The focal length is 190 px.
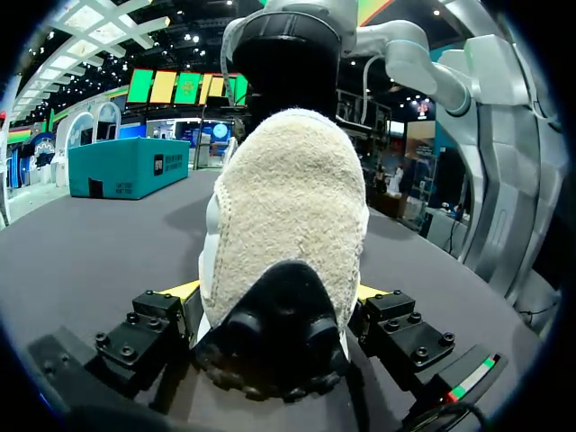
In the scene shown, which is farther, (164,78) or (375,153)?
(164,78)

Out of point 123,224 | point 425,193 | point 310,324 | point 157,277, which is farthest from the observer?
point 425,193

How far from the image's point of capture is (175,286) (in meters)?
0.135

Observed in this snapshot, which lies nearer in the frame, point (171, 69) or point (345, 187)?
point (345, 187)

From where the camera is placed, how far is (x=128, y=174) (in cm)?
31.2

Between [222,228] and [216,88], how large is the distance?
9.696 ft

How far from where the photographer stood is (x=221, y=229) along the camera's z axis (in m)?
0.070

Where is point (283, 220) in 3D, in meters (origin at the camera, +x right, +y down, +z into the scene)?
(0.001, 0.002, 0.069)

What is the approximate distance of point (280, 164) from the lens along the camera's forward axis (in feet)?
0.235

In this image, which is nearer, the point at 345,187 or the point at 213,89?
the point at 345,187

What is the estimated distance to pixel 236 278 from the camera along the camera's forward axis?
0.067m

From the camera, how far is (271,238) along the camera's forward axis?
6.8cm

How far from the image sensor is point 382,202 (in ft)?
10.170

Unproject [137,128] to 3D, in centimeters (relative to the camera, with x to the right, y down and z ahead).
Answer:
(-421.9, -254.4, 390.4)

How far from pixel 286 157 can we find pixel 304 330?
2.48 inches

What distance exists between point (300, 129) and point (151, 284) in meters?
0.163

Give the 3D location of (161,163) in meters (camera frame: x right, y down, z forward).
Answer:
(-0.328, -0.142, 0.429)

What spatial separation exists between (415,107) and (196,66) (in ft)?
19.701

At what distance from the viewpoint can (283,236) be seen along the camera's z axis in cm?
6.8

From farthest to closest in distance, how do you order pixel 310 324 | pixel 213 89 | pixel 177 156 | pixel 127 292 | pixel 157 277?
pixel 213 89 > pixel 177 156 > pixel 157 277 > pixel 127 292 > pixel 310 324

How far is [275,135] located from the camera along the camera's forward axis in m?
0.072

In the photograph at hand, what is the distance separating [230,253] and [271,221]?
1.9cm

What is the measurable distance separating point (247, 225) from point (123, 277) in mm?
154
